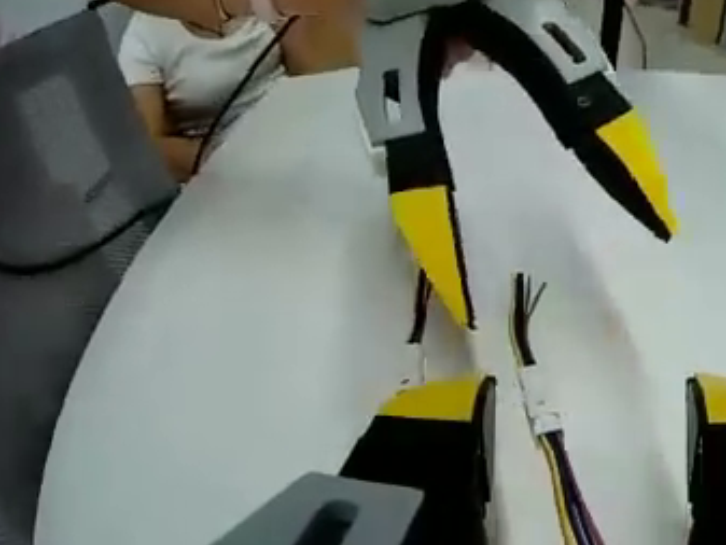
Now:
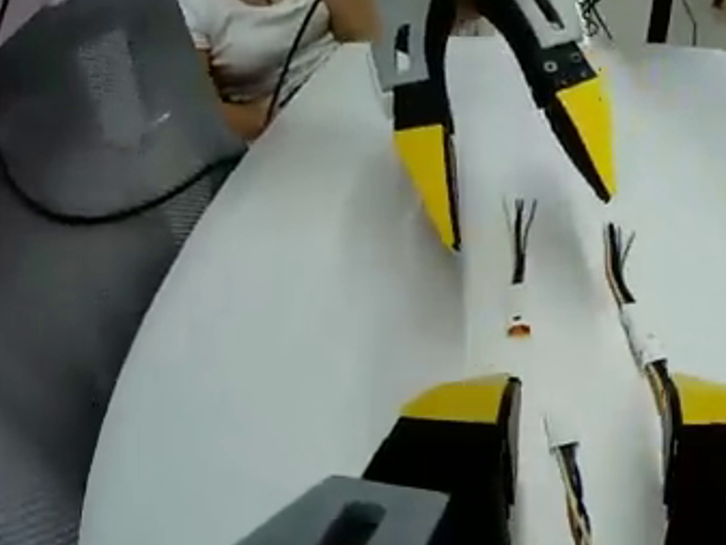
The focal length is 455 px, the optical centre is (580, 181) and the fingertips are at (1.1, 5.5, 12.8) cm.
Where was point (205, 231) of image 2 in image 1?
[146, 265]
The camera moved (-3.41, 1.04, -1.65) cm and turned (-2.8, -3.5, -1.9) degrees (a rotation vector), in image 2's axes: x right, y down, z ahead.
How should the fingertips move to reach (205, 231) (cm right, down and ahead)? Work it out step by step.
Match in image 1: (146, 265)
Lens distortion: too large to triangulate
Estimated depth: about 20.7 cm
Right of the camera: about -23.0 cm
Down from the camera: about 3.1 cm
Offset = (right, down, depth) - fingertips = (-23.0, 3.1, 20.7) - (1.1, 5.5, 12.8) = (-24.1, -2.4, 7.9) cm
Between the fingers? no
